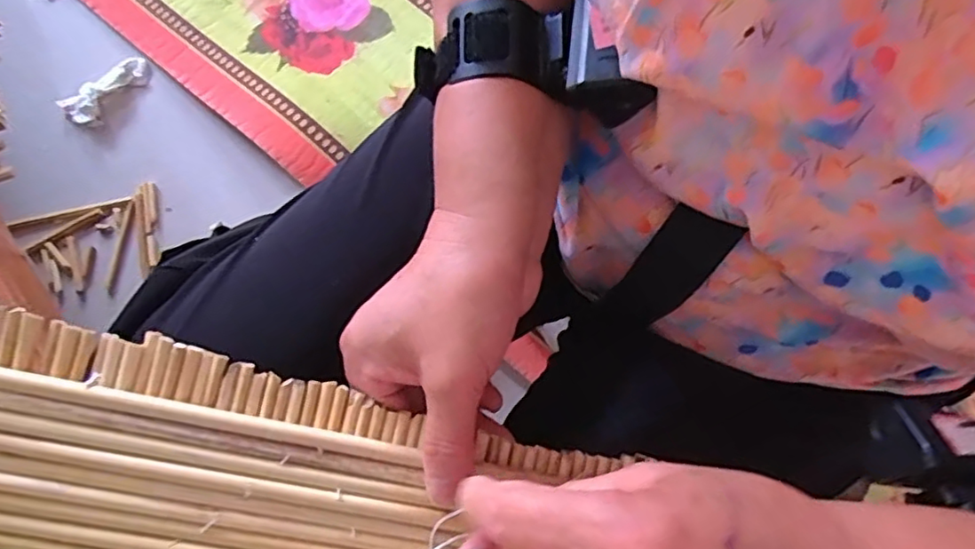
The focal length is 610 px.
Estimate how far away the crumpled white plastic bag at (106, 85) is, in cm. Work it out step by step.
Edges: (67, 119), (149, 65)
Physical size ≈ 11.4 cm
Size in the image = √((149 − 67)² + (119 − 65)²) = 98 px
Depth = focal length × physical size ÷ size in the image = 610 × 11.4 ÷ 98 = 71.0 cm
